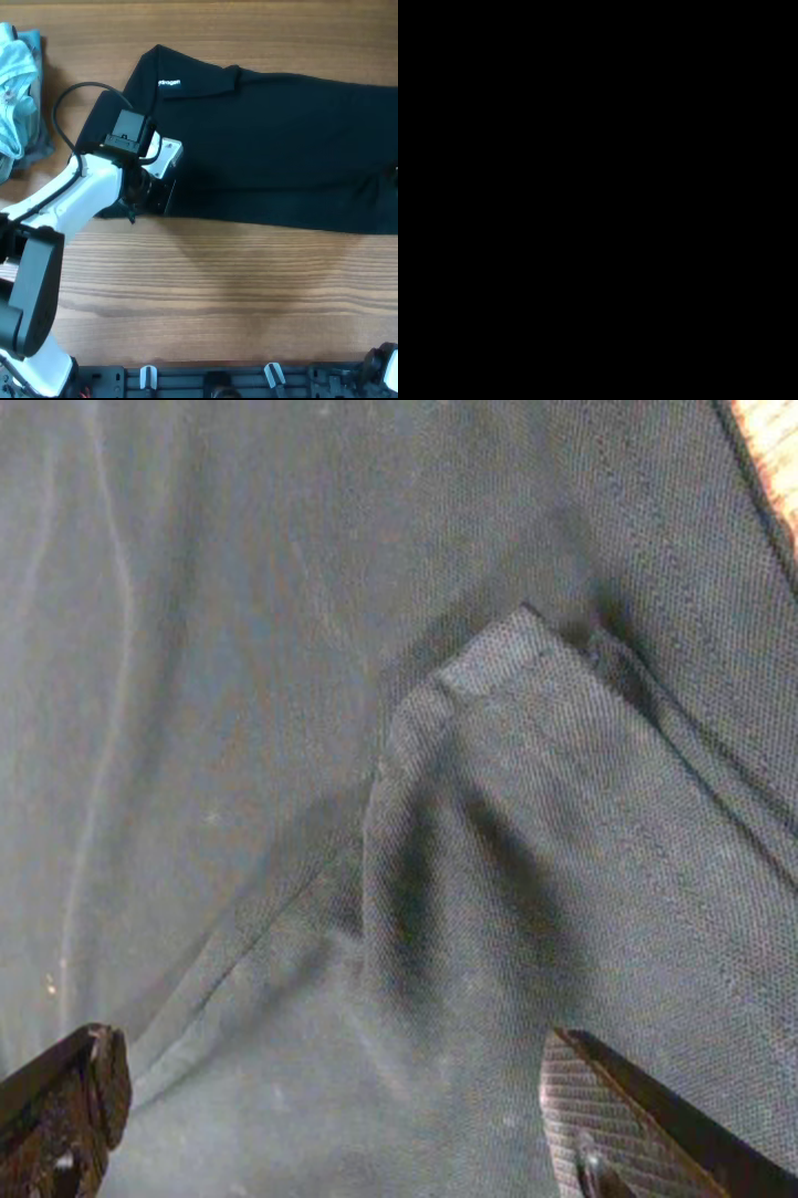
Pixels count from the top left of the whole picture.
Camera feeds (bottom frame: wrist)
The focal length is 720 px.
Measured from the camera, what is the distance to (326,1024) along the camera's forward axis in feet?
0.683

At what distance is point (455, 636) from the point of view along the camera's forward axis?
16.8cm

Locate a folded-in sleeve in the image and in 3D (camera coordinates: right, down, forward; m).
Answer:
(519,666), at (0.026, -0.029, 0.161)

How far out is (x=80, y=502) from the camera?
0.762 ft

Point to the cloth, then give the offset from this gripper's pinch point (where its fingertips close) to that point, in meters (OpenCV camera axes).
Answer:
(300,733), offset (-0.019, -0.053, 0.102)

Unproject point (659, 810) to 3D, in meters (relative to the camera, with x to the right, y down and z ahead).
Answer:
(0.052, 0.002, 0.150)

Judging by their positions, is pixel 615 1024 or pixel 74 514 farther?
pixel 74 514

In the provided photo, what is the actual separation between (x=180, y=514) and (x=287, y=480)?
1.66 inches

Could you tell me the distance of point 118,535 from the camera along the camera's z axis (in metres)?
0.224

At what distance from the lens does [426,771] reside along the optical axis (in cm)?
17.7

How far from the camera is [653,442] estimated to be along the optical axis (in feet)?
0.459

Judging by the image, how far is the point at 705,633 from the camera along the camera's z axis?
0.461 feet

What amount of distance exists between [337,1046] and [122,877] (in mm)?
102

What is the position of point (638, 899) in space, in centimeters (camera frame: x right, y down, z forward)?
(5.0, 2.1, 15.5)

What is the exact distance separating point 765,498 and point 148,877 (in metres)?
0.204

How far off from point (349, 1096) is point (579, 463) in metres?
0.173

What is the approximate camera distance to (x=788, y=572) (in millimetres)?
132

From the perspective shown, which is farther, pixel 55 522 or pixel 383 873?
pixel 55 522
